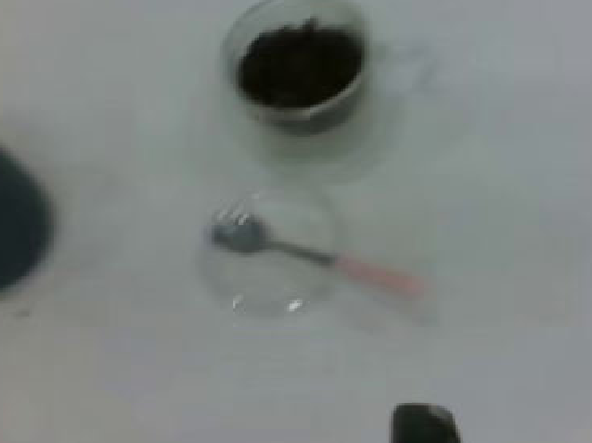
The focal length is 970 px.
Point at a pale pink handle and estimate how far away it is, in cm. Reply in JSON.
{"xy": [364, 271], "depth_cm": 54.7}
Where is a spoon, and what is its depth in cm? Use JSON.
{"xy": [240, 231], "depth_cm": 57.0}
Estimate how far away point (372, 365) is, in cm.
52.1
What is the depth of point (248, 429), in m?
0.517
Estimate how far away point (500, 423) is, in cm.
49.5
